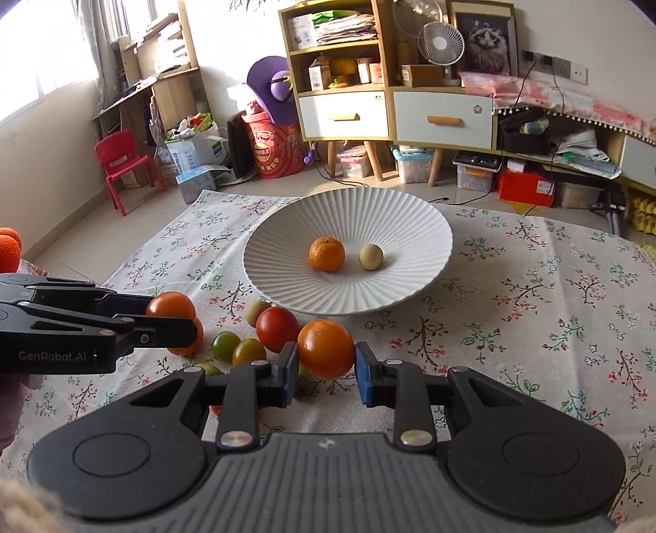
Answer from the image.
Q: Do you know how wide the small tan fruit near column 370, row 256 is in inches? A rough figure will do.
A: 1 inch
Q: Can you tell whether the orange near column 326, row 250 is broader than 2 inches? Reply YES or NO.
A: NO
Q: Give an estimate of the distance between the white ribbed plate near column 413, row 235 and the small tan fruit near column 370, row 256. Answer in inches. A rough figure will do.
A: 2 inches
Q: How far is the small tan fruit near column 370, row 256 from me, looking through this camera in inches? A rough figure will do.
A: 12 inches
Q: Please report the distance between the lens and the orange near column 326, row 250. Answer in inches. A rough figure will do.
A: 12 inches
